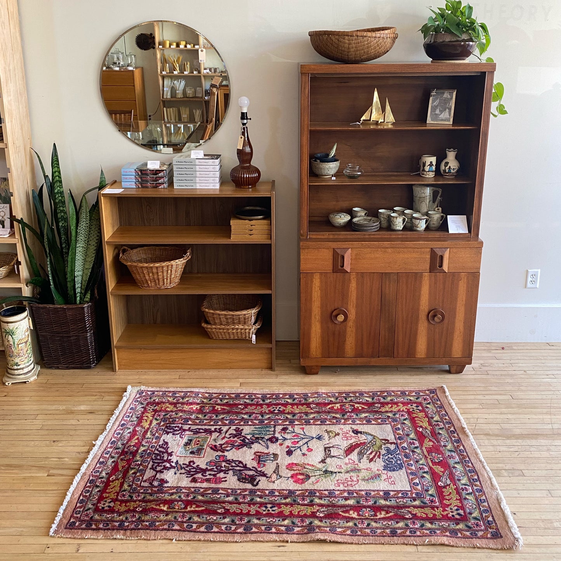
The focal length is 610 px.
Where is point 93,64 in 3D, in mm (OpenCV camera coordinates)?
(-985, -1141, 3205)

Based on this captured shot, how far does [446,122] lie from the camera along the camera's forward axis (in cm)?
308

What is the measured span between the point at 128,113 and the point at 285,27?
0.94 meters

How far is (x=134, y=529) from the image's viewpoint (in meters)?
2.14

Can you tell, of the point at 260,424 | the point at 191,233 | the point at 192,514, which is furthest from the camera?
the point at 191,233

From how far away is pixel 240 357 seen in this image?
10.9 ft

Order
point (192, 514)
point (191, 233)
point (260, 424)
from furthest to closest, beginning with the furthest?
point (191, 233) > point (260, 424) > point (192, 514)

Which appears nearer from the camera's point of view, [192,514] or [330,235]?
[192,514]

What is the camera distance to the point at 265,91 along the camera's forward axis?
10.6 feet

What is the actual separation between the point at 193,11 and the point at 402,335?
2.00 metres

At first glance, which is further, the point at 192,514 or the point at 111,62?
the point at 111,62

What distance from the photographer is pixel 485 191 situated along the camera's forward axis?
3.43 m

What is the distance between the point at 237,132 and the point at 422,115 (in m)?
1.00

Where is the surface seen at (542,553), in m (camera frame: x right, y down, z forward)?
(0.87, 0.91, 2.03)

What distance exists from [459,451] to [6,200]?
2.66m

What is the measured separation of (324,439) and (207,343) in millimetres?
959

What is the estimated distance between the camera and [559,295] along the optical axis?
361 cm

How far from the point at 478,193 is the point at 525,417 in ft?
3.61

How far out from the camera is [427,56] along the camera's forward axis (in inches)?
123

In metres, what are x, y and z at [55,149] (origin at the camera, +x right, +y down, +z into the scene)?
(-1.16, -0.67, 3.13)

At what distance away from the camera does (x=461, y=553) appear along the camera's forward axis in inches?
80.4

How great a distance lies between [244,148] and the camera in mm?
3109
